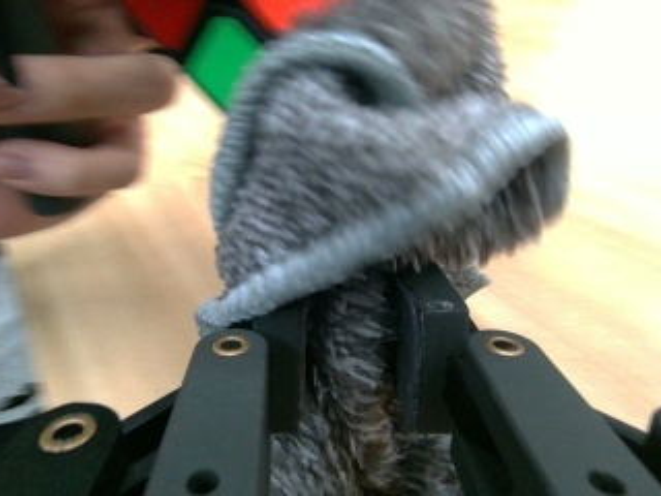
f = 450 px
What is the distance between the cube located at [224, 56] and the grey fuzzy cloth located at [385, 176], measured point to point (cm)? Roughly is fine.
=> 9 cm
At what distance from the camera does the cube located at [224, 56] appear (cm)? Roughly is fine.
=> 14 cm
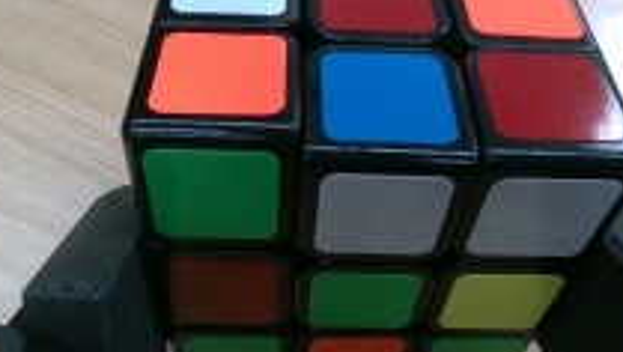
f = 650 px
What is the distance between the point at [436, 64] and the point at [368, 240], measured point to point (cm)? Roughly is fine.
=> 2 cm
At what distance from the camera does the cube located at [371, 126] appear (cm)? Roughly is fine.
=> 7 cm
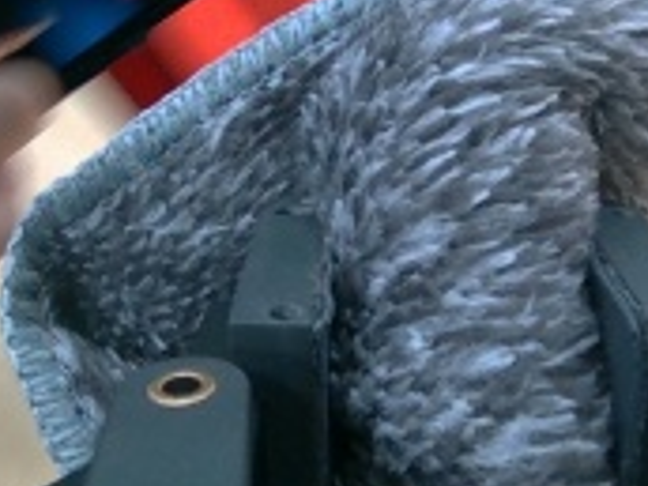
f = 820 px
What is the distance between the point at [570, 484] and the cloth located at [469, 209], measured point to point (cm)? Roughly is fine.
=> 3 cm
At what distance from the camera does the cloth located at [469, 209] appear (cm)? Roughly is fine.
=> 9 cm
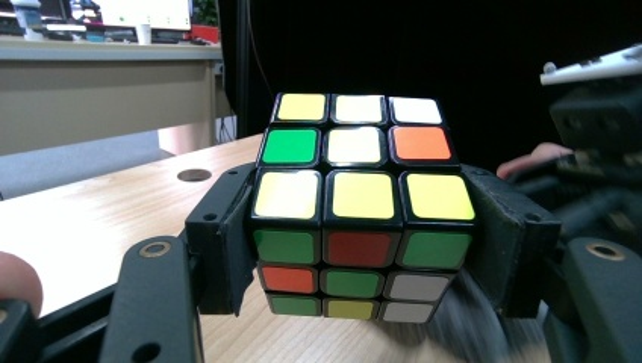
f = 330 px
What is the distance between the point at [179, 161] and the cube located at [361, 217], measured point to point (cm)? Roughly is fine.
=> 51 cm
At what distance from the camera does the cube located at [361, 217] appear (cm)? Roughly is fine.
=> 8 cm
